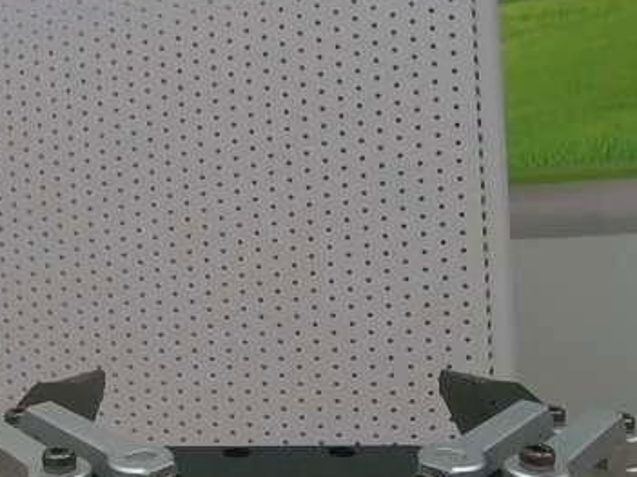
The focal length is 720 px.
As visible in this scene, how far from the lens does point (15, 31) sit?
686mm

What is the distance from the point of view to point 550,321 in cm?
114.9

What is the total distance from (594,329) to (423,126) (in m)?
0.640

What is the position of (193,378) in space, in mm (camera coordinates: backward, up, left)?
(-681, -135, 121)

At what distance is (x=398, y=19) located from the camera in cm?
64.2

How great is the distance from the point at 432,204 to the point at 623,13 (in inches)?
25.75

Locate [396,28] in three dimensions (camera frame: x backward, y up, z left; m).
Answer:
(-0.643, 0.187, -0.068)

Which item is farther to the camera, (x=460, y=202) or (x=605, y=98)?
(x=605, y=98)

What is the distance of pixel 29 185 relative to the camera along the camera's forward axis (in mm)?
693

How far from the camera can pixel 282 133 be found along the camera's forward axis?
0.659 metres

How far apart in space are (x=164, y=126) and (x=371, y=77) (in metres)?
0.199

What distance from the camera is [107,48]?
2.215ft

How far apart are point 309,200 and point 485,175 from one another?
6.15 inches

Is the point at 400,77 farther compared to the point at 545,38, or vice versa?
the point at 545,38

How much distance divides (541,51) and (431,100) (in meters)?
0.563

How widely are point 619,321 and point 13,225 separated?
0.890 meters

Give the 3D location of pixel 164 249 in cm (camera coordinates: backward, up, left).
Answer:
(-67.8, -1.1, 15.0)

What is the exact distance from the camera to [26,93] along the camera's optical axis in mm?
688

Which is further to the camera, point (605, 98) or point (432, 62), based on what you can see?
point (605, 98)

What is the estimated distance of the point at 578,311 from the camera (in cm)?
114.3

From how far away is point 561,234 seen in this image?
3.737 feet
